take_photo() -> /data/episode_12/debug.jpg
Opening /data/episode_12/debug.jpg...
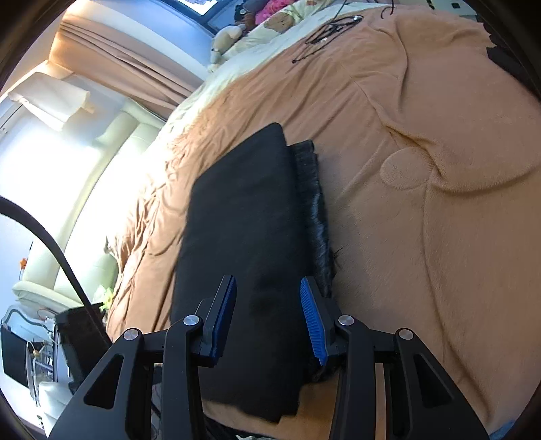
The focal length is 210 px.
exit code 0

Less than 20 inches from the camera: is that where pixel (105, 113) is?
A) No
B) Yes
A) No
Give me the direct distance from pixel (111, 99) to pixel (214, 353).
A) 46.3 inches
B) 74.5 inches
B) 74.5 inches
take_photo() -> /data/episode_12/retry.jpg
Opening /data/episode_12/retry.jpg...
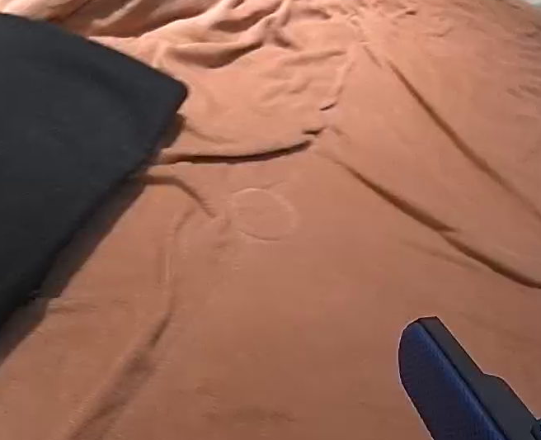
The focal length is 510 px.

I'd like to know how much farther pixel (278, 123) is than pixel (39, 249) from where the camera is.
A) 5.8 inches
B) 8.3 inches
B) 8.3 inches
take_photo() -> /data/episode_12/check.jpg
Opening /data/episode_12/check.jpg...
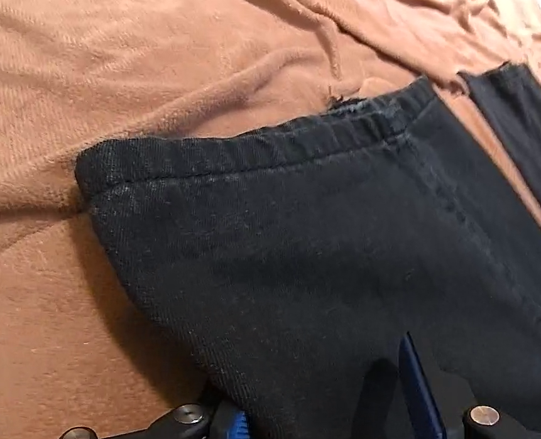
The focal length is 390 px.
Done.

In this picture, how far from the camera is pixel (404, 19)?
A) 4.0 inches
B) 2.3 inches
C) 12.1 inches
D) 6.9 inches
C) 12.1 inches
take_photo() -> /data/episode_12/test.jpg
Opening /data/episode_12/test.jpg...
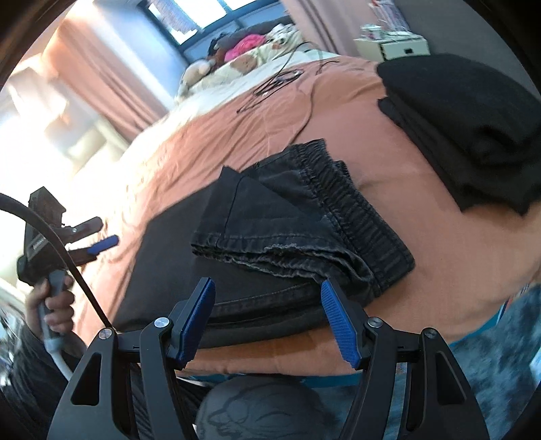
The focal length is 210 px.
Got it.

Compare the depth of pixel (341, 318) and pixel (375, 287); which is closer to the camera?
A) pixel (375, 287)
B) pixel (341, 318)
B) pixel (341, 318)
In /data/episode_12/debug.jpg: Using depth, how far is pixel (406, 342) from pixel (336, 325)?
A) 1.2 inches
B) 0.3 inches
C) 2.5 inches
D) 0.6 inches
A) 1.2 inches
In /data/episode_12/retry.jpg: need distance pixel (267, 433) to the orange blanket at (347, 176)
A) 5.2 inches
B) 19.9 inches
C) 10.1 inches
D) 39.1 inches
C) 10.1 inches
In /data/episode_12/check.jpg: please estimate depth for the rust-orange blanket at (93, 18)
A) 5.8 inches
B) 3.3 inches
A) 5.8 inches
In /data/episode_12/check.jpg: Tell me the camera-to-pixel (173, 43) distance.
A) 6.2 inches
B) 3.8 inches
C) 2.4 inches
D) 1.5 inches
A) 6.2 inches
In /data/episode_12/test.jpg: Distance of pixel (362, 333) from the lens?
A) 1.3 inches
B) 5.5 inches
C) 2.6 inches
C) 2.6 inches
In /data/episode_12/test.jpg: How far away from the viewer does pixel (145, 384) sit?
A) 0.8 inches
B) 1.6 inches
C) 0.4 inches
B) 1.6 inches
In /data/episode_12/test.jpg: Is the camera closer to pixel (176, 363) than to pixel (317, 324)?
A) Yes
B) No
A) Yes
